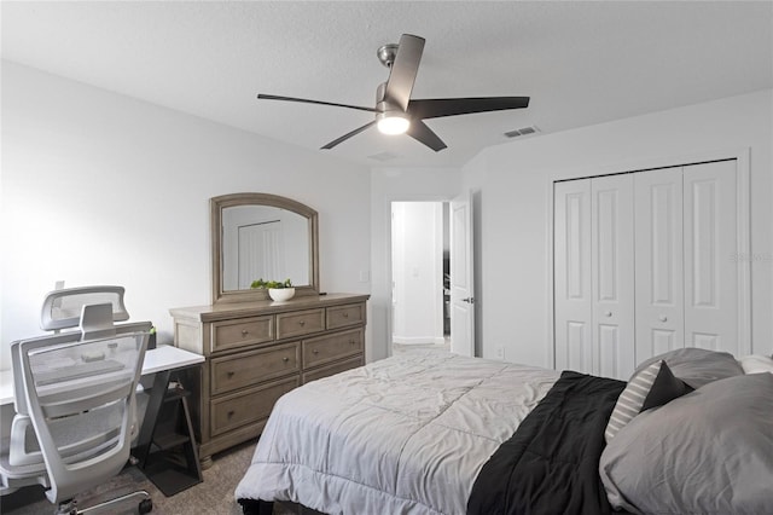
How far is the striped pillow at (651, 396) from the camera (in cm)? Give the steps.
Endpoints: (605, 441), (692, 387)
Actual span ≈ 35.8 cm
Span in the image = √((692 - 605)² + (441 - 387)²) = 102 px
Focal length ≈ 400 px
Depth = focal length · actual span / span in the image = 400 · 35.8 / 102 = 140.4 cm
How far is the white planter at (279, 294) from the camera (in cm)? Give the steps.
Endpoints: (268, 294), (295, 293)
Actual span ≈ 22.8 cm
Span in the image = √((295 - 268)² + (294 - 293)²) = 27 px
Depth = focal length · actual span / span in the image = 400 · 22.8 / 27 = 337.8 cm
